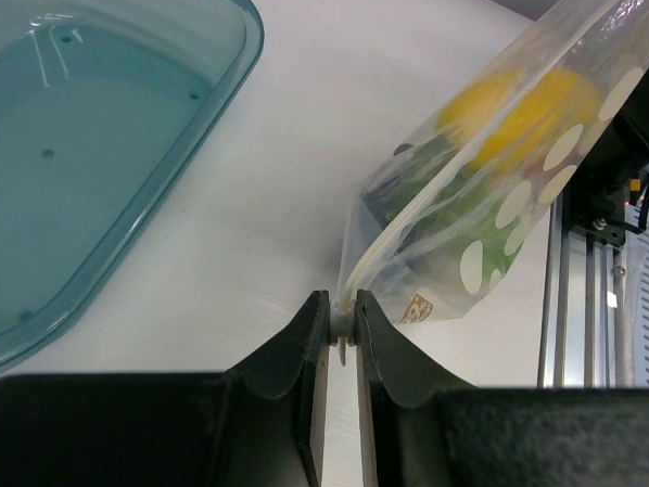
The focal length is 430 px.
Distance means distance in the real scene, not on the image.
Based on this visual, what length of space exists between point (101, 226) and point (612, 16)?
1.117ft

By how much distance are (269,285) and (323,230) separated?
71 mm

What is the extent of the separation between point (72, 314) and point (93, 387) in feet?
0.728

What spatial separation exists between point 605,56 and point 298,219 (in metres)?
0.246

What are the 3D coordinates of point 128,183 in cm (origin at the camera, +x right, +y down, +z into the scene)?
(-15.9, -4.9, 34.9)

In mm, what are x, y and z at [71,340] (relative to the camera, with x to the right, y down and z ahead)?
(-170, 65, 287)

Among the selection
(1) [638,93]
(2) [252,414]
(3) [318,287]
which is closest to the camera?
(2) [252,414]

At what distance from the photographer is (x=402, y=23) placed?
1.755ft

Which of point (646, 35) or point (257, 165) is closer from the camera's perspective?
point (646, 35)

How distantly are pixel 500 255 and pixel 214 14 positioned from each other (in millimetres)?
319

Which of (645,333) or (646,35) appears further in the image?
(645,333)

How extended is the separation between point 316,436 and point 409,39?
531mm

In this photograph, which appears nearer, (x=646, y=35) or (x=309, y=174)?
(x=646, y=35)

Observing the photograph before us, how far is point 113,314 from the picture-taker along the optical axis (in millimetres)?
301

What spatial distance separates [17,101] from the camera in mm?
360

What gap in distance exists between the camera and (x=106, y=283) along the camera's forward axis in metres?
0.309

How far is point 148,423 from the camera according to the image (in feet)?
0.105

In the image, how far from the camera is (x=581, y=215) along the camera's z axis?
439 mm

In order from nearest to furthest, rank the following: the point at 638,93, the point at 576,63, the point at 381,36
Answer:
the point at 576,63, the point at 638,93, the point at 381,36

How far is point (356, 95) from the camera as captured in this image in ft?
1.494

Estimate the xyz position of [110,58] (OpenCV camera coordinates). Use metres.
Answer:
(-0.202, -0.175, 0.405)

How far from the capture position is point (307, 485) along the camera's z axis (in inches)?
3.18

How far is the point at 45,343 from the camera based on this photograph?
0.701 ft
